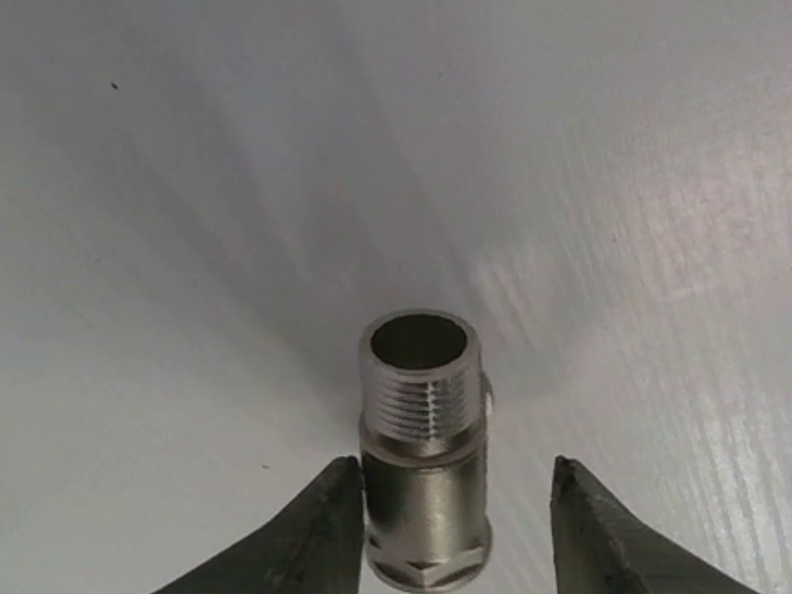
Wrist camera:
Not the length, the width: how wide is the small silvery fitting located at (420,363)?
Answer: 2.1 centimetres.
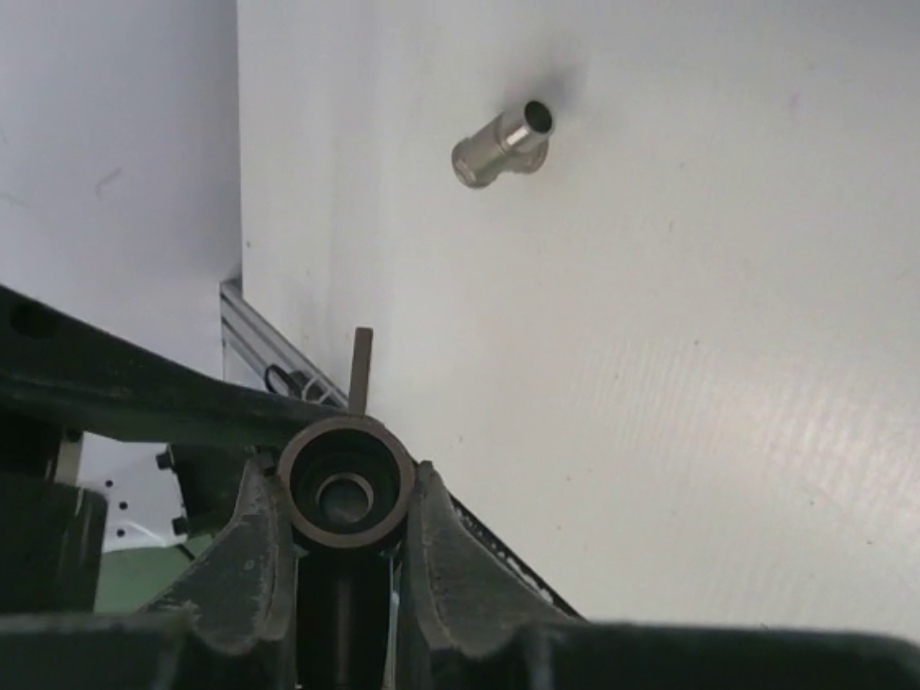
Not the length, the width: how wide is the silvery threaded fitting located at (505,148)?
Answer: 2.6 centimetres.
